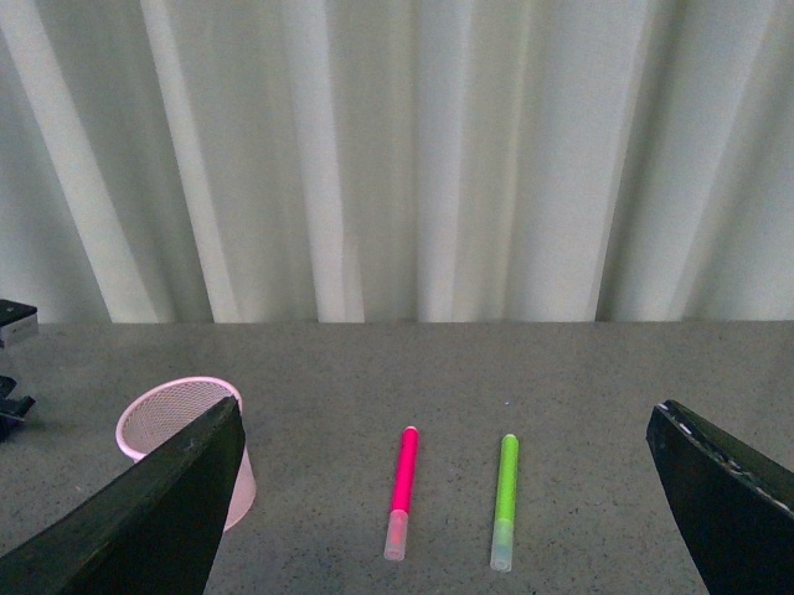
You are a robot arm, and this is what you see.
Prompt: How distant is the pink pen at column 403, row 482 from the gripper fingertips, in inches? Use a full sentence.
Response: The separation between the fingertips and the pink pen at column 403, row 482 measures 14 inches.

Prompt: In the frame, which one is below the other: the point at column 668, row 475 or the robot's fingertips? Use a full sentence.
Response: In the frame, the point at column 668, row 475 is below the robot's fingertips.

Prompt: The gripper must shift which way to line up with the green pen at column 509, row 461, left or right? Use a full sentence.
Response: To line up with the green pen at column 509, row 461, the gripper must shift right.

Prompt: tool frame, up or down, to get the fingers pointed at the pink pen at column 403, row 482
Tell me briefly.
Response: Move down.

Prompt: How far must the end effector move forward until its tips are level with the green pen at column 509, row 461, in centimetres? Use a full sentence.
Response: Ignoring sideways offset, the green pen at column 509, row 461 is ahead of the fingertips along the tool axis by 24 centimetres.

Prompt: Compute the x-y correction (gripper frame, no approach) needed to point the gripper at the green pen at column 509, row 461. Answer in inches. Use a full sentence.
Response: It's 4 inches right and 11 inches down in the gripper's frame.

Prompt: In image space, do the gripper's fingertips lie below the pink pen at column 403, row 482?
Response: No.

